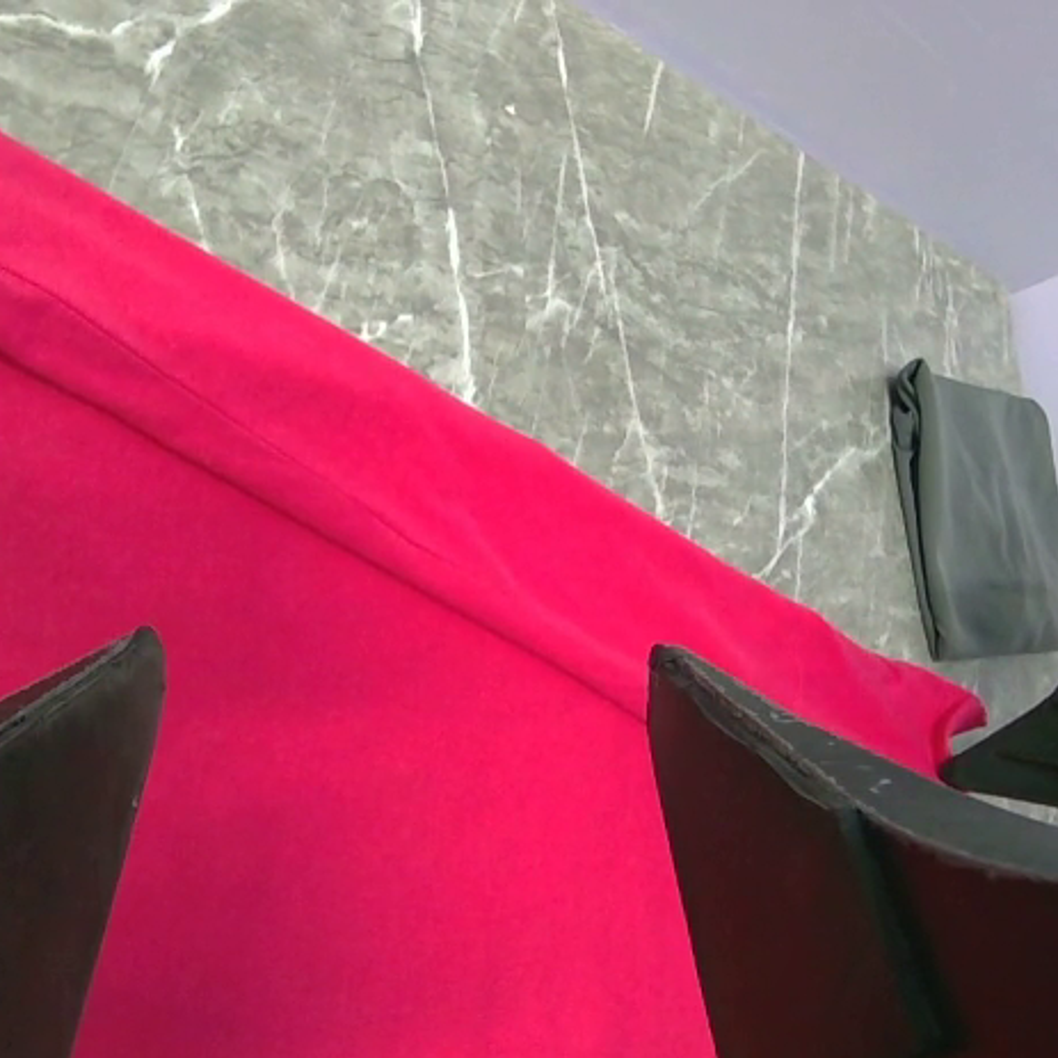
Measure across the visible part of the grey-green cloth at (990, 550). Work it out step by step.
Physical size ≈ 20.1 cm
Edge pixels: (963, 385), (1008, 653)
Apparent size = √((1008 - 963)² + (653 - 385)²) = 272 px
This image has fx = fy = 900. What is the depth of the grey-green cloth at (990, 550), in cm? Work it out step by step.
Depth = focal length × physical size / apparent size = 900 × 20.1 / 272 = 66.5 cm
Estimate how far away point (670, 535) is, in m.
0.45
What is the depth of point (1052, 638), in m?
0.69
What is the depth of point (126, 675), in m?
0.13
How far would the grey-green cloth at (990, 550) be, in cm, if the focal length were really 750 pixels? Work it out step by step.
Depth = focal length × physical size / apparent size = 750 × 20.1 / 272 = 55.4 cm
